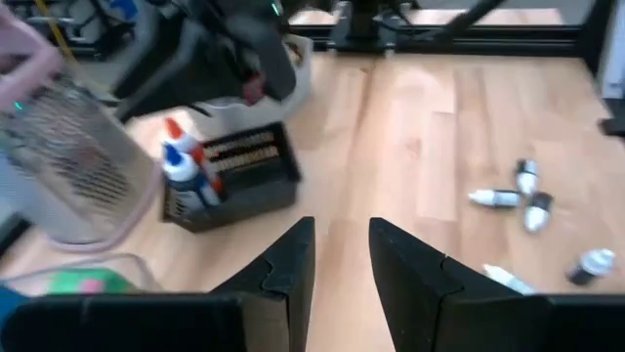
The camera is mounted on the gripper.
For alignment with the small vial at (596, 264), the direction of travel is right.
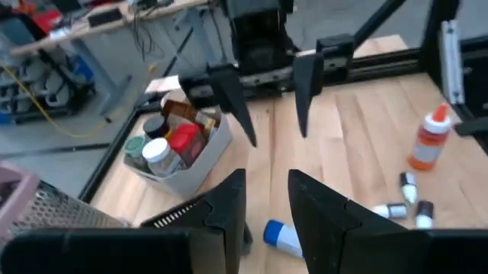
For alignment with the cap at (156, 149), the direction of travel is left.
